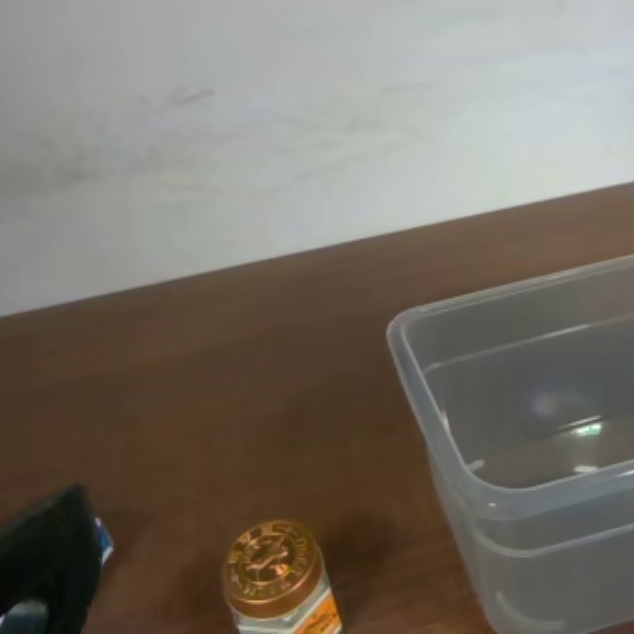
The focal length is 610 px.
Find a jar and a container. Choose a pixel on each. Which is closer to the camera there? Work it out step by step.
Jar: pixel (278, 597), depth ≈ 22.7 cm
Container: pixel (606, 381), depth ≈ 34.1 cm
Comparison: 22.7 < 34.1
Closer: jar
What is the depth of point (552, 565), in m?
0.213
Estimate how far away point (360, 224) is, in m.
0.633
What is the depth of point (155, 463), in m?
0.377
